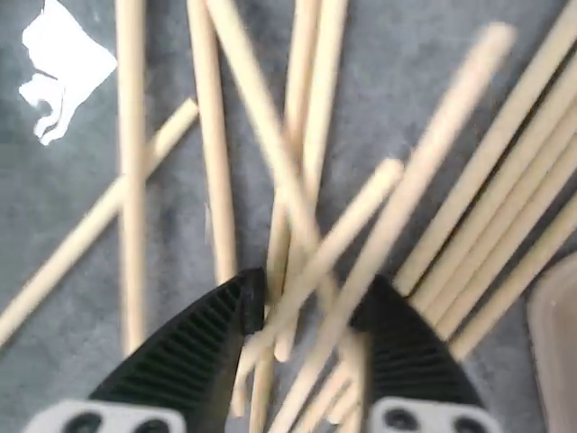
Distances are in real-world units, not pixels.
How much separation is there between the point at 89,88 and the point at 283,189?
0.183ft

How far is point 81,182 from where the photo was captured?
114mm

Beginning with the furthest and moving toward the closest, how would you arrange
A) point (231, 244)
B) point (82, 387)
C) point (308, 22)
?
1. point (82, 387)
2. point (231, 244)
3. point (308, 22)

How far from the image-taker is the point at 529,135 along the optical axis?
107 mm

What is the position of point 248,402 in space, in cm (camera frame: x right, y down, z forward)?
(-1.8, 6.6, 14.5)

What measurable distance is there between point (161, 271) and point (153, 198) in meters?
0.024

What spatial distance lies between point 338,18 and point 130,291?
91mm

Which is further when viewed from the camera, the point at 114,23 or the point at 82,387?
the point at 82,387

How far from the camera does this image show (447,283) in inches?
4.91

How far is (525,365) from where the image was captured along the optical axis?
143 mm

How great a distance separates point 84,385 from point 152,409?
0.087m

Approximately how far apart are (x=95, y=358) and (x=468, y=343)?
0.410ft

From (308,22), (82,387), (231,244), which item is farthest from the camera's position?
(82,387)

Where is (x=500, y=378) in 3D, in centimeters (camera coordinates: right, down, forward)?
(7.2, 5.7, 14.5)

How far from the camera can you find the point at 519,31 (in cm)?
10.2

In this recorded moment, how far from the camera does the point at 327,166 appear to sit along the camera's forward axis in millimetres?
113

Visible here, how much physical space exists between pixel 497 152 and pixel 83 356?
14.3cm

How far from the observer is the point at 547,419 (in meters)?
0.150

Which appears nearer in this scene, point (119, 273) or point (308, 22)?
point (308, 22)

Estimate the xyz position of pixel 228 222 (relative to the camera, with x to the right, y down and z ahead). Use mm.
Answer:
(-20, 2, 116)

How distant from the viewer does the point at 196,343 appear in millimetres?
96

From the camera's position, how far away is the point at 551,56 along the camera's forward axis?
0.324 feet

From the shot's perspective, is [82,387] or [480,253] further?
[82,387]
